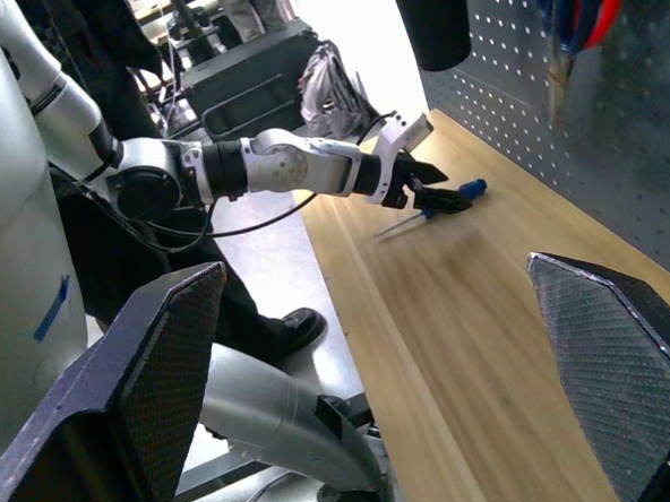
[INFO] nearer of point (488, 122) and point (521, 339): point (521, 339)
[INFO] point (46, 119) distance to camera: 35.5 centimeters
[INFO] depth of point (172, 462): 7.4 centimeters
